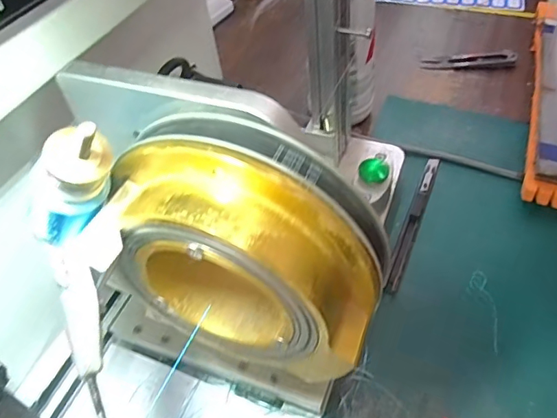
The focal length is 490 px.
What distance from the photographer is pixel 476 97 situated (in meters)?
0.50

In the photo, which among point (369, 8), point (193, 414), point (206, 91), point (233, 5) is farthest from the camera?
point (233, 5)

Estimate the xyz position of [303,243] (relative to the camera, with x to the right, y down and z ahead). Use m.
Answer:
(0.009, 0.012, 0.172)

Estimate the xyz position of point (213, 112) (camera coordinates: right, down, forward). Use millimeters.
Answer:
(-24, -35, 178)

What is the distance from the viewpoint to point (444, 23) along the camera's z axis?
23.81 inches

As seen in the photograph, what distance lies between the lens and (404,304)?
35.1cm

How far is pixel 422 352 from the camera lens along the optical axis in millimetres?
323

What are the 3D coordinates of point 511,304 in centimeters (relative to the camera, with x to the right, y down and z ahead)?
(16.2, 6.6, 33.8)

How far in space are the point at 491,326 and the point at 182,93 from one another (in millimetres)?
260

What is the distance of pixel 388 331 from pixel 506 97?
0.987 feet

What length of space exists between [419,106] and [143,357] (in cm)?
35.1

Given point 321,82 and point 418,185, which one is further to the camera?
point 418,185

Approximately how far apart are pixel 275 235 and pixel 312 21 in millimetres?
214

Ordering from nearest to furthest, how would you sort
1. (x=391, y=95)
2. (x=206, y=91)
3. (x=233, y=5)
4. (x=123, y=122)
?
(x=206, y=91)
(x=123, y=122)
(x=391, y=95)
(x=233, y=5)

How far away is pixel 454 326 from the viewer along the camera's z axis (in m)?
0.33

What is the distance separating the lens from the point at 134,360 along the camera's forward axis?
0.31m

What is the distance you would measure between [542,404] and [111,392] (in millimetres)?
257

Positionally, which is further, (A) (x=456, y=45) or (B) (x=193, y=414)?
(A) (x=456, y=45)

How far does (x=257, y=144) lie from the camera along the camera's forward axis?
0.569 ft

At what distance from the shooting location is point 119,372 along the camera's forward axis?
0.31 m

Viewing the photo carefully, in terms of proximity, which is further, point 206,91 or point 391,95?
point 391,95

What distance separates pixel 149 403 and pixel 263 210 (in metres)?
0.18

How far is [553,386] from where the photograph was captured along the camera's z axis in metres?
0.30
